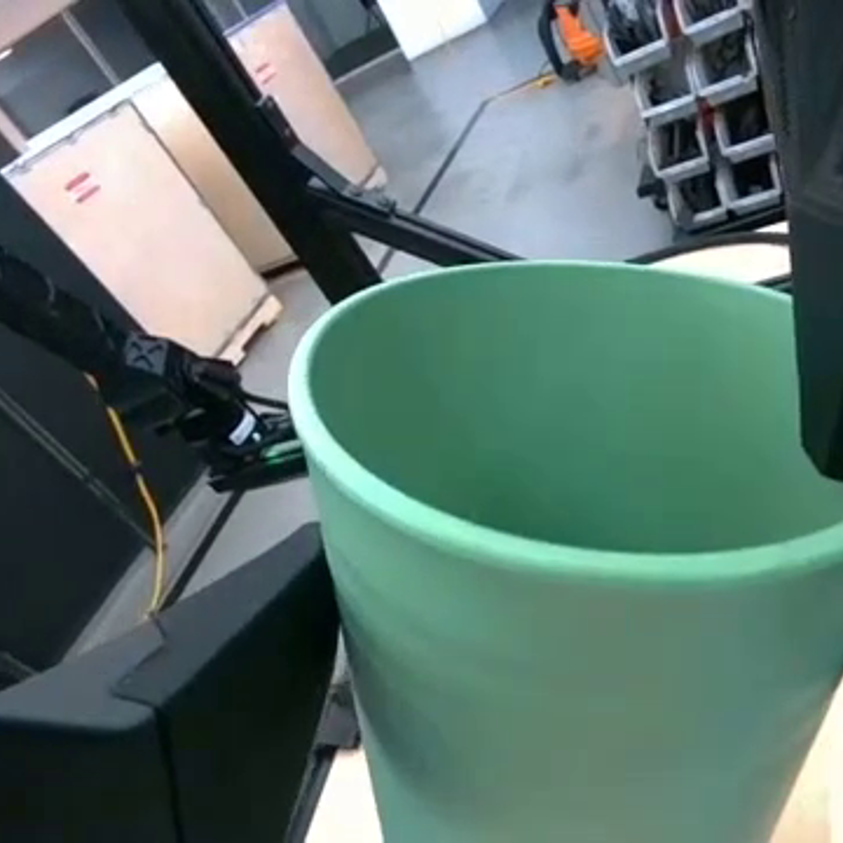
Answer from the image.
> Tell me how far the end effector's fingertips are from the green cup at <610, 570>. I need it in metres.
about 0.050 m
